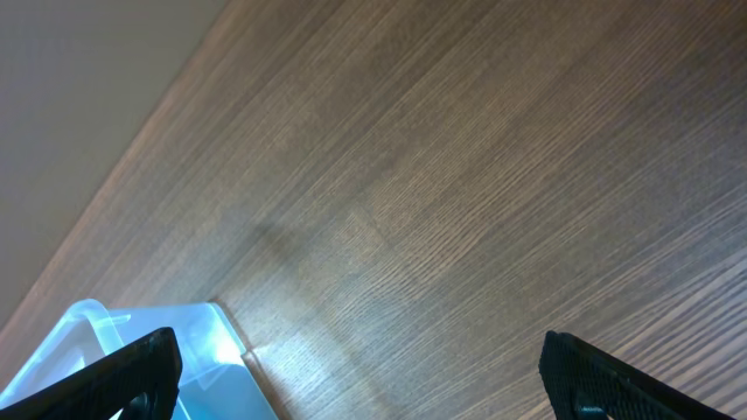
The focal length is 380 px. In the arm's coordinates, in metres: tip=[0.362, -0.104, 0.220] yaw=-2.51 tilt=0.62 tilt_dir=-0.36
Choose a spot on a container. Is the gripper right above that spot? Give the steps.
Container: at (91, 331)
Going straight down, the gripper lands at: (476, 273)
Gap right in the picture ≈ -0.300 m
Gap up in the picture ≈ -0.052 m
Picture right, in the arm's axes = (cos(yaw), sin(yaw)) = (cos(-2.51), sin(-2.51)) = (-0.807, -0.590)
Picture up, in the arm's axes = (-sin(yaw), cos(yaw)) = (0.590, -0.807)
Move = gap right × picture right + gap up × picture up = -0.300 × (-0.807, -0.590) + (-0.052) × (0.590, -0.807) = (0.211, 0.219) m
Goal = tip + move = (0.362, -0.104) + (0.211, 0.219) = (0.573, 0.115) m
Distance to move = √(0.211² + 0.219²) = 0.304 m
Lined up (within 0.02 m)? 0.304 ≥ 0.02, so no
